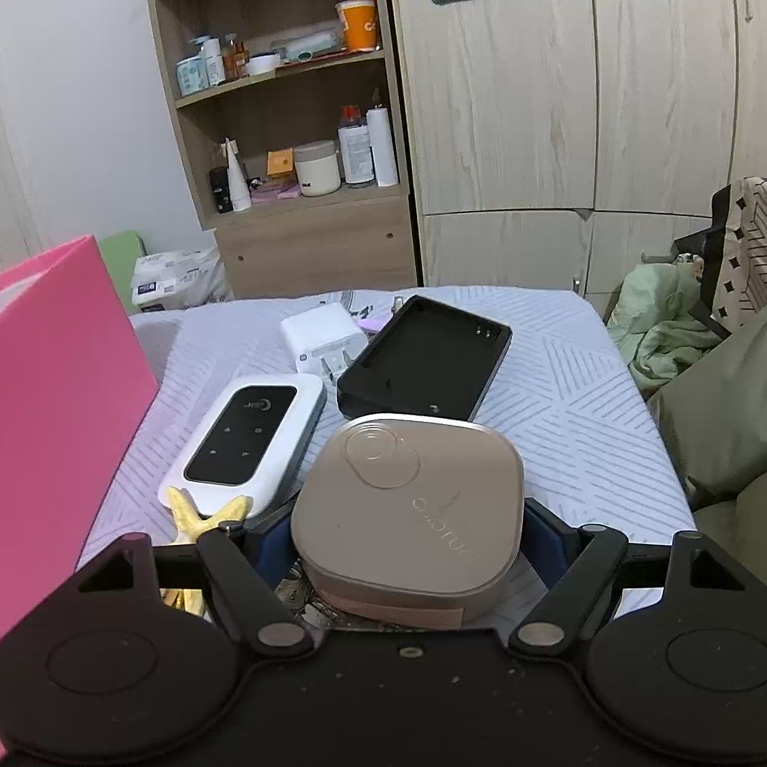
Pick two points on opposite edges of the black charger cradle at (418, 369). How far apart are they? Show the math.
Actual span ≈ 6.4 cm
Endpoints: (363, 350), (486, 393)
Span in the image = √((486 - 363)² + (393 - 350)²) = 130 px
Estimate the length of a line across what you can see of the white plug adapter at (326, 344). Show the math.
Actual span ≈ 4.2 cm
Endpoints: (293, 359), (362, 329)
Span in the image = √((362 - 293)² + (359 - 329)²) = 75 px
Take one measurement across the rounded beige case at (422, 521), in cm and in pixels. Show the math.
Actual span ≈ 6.3 cm
Endpoints: (294, 507), (522, 533)
Span in the image = √((522 - 294)² + (533 - 507)²) = 229 px
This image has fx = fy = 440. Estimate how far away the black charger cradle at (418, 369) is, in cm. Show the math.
Depth = focal length · actual span / span in the image = 440 · 6.4 / 130 = 21.7 cm
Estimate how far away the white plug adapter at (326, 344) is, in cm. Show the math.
Depth = focal length · actual span / span in the image = 440 · 4.2 / 75 = 24.6 cm
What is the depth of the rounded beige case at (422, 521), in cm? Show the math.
Depth = focal length · actual span / span in the image = 440 · 6.3 / 229 = 12.1 cm
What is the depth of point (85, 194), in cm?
107.6
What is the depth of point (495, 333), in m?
0.24
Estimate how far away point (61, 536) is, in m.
0.15
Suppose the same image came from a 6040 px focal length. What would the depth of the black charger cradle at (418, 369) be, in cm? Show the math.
Depth = focal length · actual span / span in the image = 6040 · 6.4 / 130 = 297.4 cm
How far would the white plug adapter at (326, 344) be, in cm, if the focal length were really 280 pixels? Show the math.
Depth = focal length · actual span / span in the image = 280 · 4.2 / 75 = 15.7 cm
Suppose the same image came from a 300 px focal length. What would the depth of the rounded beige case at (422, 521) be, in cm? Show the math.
Depth = focal length · actual span / span in the image = 300 · 6.3 / 229 = 8.3 cm
